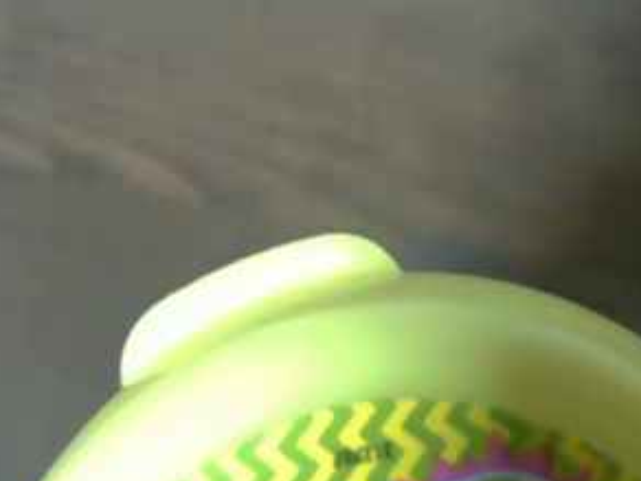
* **distance camera to the spot at <433, 9>:** 10 inches.
* **measured depth of the spot at <3, 264>:** 10 inches.
* **the spot at <633, 238> observed depth:** 8 inches.
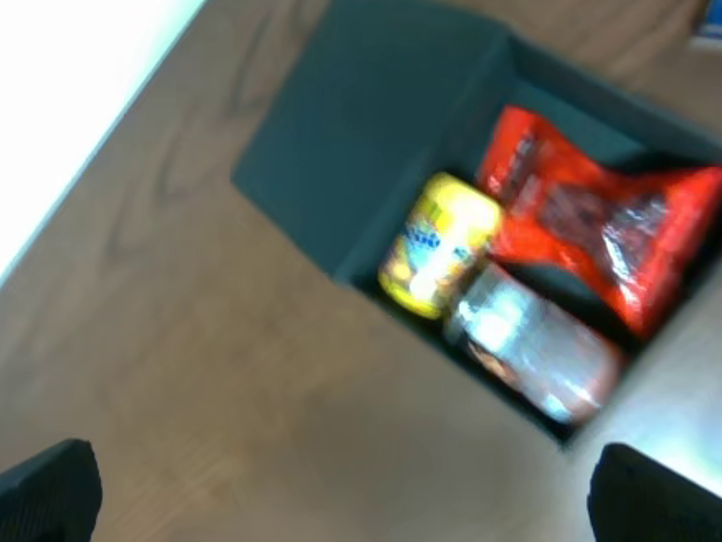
* **distance camera to the spot at <192, 506>:** 20 inches.
* **measured depth of the spot at <319, 80>:** 17 inches.
* **the spot at <190, 541> observed depth:** 20 inches.
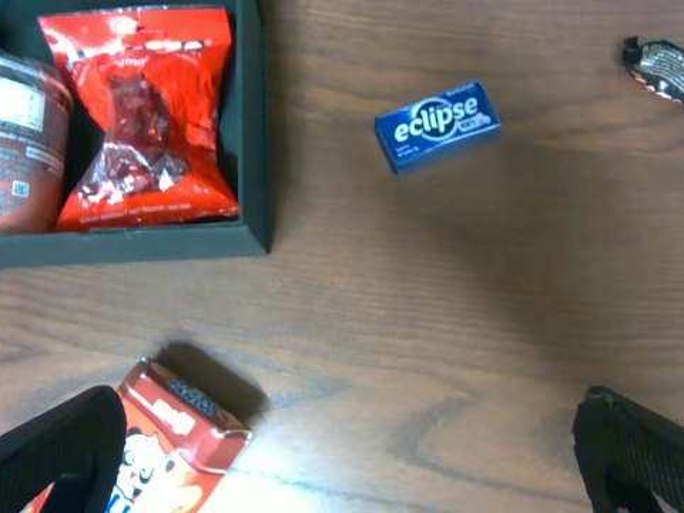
* **distance camera to the spot at <569, 458>:** 11 inches.
* **measured depth of the spot at <231, 312>:** 12 inches.
* **the spot at <600, 101> observed depth:** 13 inches.
